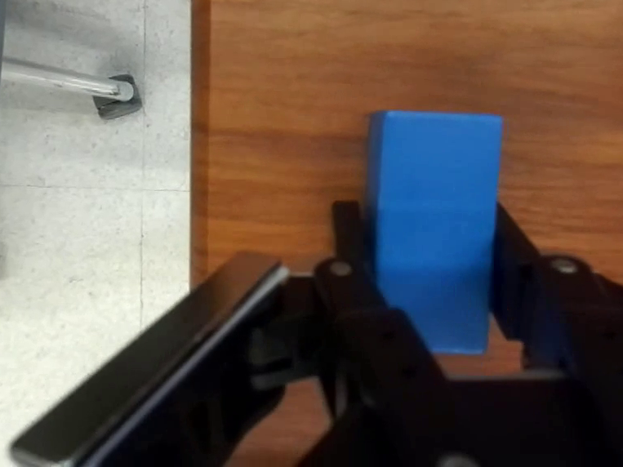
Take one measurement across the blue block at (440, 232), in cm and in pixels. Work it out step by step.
Actual span ≈ 3.1 cm
Endpoints: (369, 229), (493, 235)
Span in the image = √((493 - 369)² + (235 - 229)²) = 124 px
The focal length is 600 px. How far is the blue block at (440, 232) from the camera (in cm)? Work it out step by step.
Depth = focal length × actual span / span in the image = 600 × 3.1 / 124 = 15.0 cm
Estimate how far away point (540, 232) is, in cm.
18.1
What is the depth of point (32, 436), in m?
0.082
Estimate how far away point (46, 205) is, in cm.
91.2
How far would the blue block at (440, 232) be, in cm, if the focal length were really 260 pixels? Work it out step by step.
Depth = focal length × actual span / span in the image = 260 × 3.1 / 124 = 6.5 cm
